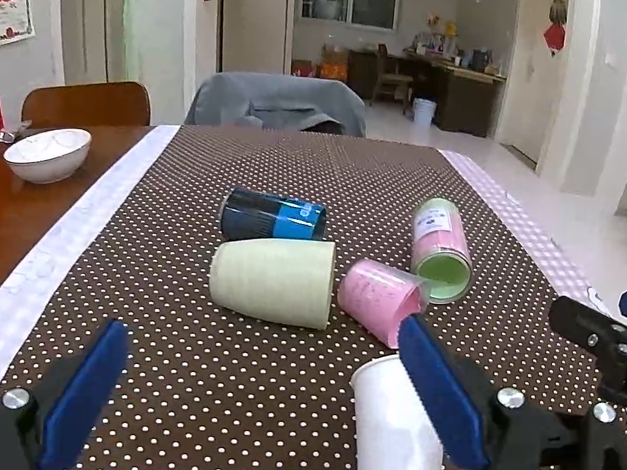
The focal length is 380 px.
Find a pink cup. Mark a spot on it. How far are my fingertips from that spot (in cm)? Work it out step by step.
Where the fingertips would meet: at (260, 316), depth ≈ 13.1 cm
Pink cup: at (378, 296), depth ≈ 30.4 cm
Ahead = object depth − fingertip depth = 30.4 − 13.1 = 17.3 cm
Right of the fingertips ≈ 10.0 cm
Down from the fingertips ≈ 3.1 cm
Total distance = √(ahead² + right² + down²) = √(17.3² + 10.0² + 3.1²) = 20.2 cm
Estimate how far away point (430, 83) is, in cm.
388.7
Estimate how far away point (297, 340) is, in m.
0.32
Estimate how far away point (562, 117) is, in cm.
236.6
